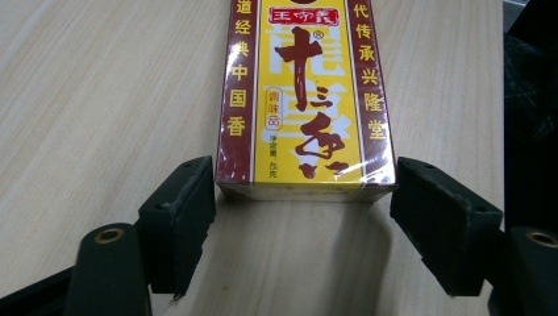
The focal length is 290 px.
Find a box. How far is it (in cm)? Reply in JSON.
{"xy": [307, 148], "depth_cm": 9.3}
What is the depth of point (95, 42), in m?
0.134
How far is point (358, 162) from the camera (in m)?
0.092
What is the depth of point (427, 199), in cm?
7.6
